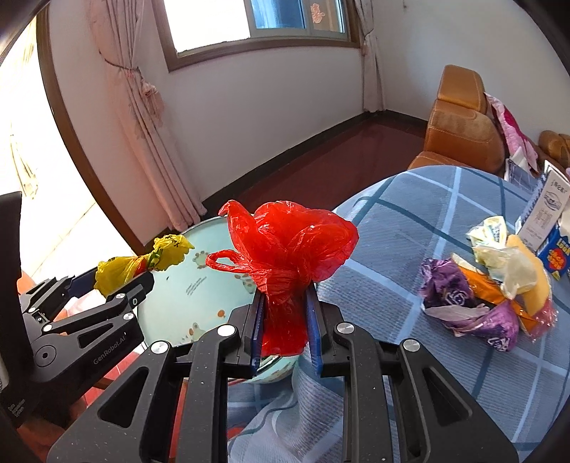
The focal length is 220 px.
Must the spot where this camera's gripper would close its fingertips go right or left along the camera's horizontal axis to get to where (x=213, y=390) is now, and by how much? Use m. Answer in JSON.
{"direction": "left", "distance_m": 0.020}

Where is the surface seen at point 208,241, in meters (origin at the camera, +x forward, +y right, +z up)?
(0.317, -0.110, -0.012)

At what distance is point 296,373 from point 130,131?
0.95m

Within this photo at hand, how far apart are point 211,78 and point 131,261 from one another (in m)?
1.11

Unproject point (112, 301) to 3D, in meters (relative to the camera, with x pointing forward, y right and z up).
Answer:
(0.107, -0.111, -0.044)

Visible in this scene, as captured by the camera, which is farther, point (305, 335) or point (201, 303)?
point (201, 303)

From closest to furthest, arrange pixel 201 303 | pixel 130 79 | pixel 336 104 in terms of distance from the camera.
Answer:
pixel 201 303 → pixel 130 79 → pixel 336 104

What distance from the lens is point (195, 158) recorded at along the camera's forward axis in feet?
3.45

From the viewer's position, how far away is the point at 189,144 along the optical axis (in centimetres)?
98.9

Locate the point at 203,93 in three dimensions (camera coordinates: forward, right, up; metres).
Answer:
(0.894, -0.393, 0.709)

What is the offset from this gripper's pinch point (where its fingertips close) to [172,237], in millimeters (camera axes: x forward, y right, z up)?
(32, -89, 34)

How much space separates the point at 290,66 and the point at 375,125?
1307 mm

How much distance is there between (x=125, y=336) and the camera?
9.0cm

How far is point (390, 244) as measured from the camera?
0.22 m

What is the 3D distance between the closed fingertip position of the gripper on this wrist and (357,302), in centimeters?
8.7

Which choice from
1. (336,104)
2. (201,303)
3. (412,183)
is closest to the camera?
(412,183)

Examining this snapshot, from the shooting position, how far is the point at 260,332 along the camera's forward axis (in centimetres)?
8.4

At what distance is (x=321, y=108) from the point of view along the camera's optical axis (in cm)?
156.1

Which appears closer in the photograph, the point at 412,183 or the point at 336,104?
the point at 412,183

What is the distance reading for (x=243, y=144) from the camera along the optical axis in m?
1.24

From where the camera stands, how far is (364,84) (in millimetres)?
1776

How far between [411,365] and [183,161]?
1176 mm

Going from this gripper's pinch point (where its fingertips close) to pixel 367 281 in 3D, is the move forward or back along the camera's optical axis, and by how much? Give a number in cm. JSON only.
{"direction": "forward", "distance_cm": 6.4}

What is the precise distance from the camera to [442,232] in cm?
22.2

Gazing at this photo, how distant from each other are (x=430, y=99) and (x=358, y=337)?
2.61 m

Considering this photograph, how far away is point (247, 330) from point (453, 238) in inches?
10.46

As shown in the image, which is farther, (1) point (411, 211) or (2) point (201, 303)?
(2) point (201, 303)
